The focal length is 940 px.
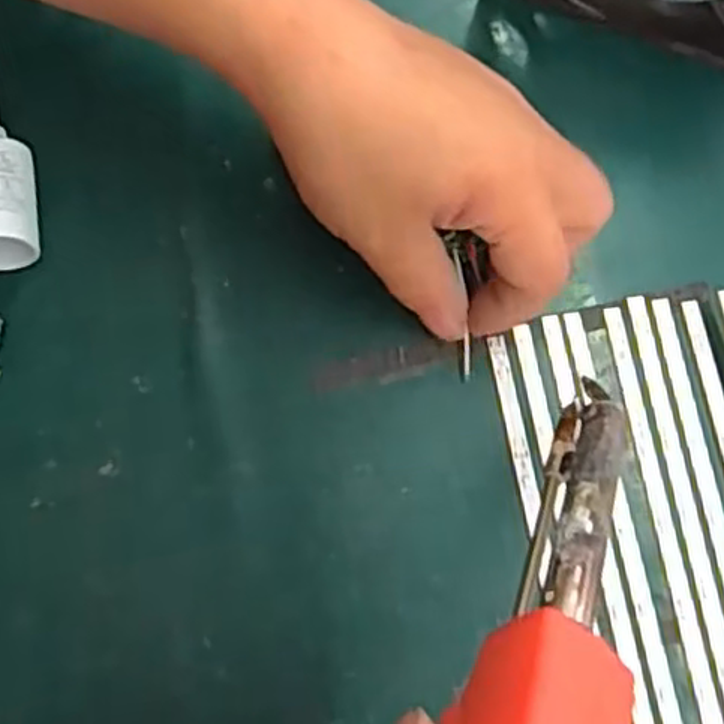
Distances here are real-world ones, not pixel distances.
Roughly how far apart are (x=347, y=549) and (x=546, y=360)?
0.318 feet

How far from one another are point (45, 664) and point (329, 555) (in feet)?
0.33

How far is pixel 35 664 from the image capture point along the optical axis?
32.3 cm

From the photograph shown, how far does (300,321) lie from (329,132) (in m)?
0.09

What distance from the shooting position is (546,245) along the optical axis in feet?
0.95

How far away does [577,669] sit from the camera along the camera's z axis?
0.683 ft

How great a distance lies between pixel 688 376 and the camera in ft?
1.13

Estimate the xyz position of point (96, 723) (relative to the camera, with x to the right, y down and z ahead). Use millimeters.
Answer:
(-87, 116, 320)

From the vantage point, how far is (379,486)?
33.2 centimetres

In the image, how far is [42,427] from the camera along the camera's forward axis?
0.34 m

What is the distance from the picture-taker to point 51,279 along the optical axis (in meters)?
0.35

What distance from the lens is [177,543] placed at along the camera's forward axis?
0.33 metres

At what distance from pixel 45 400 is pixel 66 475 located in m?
0.03

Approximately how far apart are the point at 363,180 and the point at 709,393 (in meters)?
0.15

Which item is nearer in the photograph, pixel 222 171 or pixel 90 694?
pixel 90 694

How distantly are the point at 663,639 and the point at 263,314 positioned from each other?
6.83 inches

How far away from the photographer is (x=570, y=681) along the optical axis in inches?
8.10

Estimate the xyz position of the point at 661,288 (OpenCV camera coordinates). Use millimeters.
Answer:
(110, -28, 351)

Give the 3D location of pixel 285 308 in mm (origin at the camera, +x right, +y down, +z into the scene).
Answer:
(-29, -21, 345)

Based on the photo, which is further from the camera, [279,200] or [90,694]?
[279,200]
